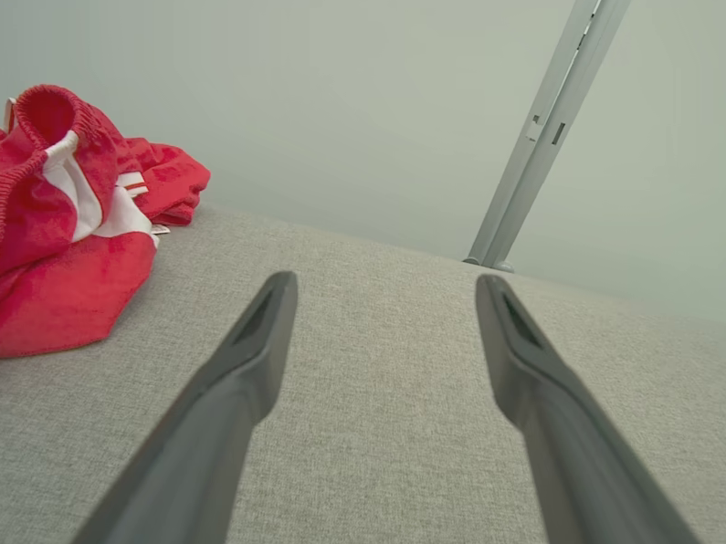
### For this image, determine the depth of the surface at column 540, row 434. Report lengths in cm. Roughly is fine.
7 cm

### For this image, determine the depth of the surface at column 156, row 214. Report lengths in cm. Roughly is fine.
38 cm

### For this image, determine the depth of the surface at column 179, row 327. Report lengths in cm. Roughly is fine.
29 cm

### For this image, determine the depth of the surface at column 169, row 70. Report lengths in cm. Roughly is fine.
65 cm

